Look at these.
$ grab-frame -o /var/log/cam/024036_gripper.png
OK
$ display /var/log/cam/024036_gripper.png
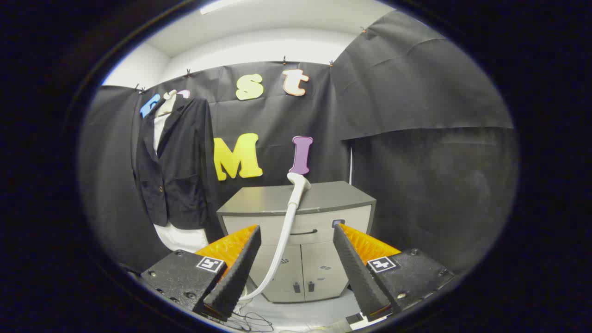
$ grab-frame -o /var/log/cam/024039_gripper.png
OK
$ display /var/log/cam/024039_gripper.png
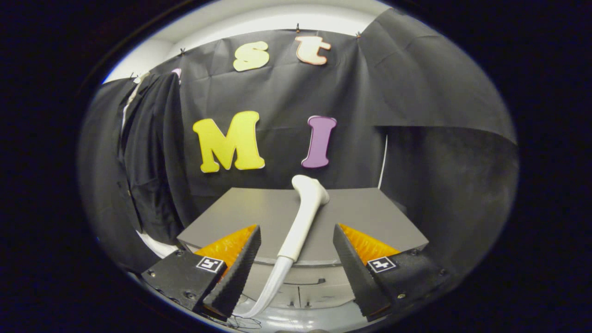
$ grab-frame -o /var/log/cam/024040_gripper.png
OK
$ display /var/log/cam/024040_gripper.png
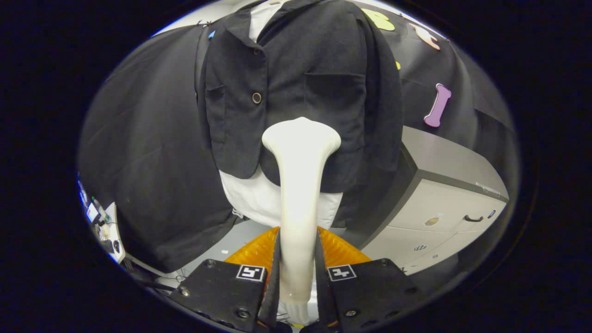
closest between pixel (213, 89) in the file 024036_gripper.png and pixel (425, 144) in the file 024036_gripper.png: pixel (425, 144) in the file 024036_gripper.png
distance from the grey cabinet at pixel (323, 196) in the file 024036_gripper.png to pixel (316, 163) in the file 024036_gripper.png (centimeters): 51.0
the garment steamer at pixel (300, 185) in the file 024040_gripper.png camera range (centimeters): 13.1
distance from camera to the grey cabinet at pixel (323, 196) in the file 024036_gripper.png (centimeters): 51.7
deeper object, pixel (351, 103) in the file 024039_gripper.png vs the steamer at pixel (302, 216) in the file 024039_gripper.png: pixel (351, 103) in the file 024039_gripper.png
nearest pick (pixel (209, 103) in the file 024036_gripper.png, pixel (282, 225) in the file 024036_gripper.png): pixel (282, 225) in the file 024036_gripper.png
